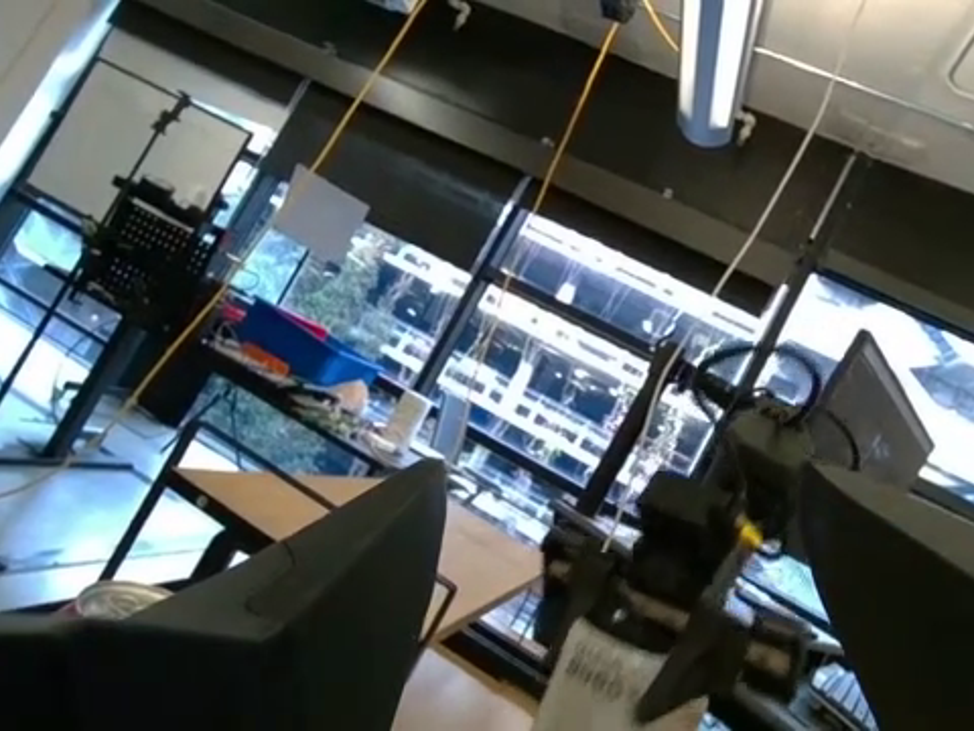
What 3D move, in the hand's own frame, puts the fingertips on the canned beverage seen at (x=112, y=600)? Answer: Move the gripper 20.9 cm left, 13.9 cm down and 14.0 cm forward.
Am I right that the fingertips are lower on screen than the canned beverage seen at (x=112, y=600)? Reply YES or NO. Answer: NO.
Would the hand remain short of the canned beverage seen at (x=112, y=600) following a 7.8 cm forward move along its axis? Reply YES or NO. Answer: YES
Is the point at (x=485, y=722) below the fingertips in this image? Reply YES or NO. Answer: YES.
